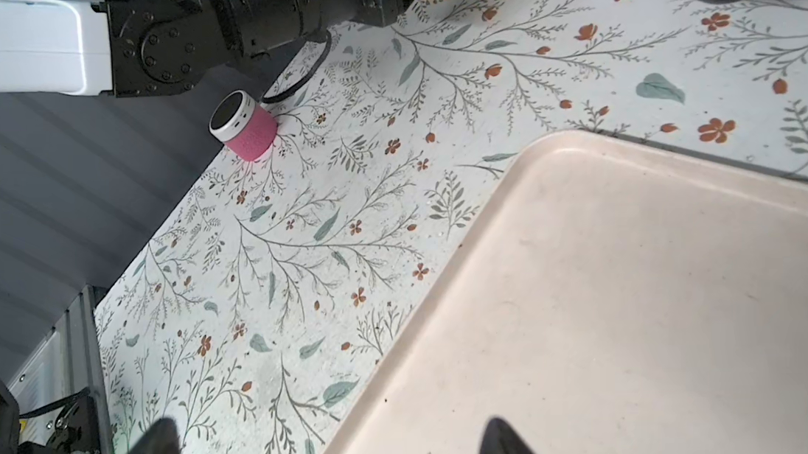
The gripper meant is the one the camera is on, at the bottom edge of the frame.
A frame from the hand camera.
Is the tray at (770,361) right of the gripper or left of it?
right

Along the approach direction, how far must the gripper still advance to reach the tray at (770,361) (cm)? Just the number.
9.1

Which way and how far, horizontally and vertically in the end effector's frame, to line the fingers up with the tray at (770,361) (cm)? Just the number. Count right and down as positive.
[18.3, 7.5]

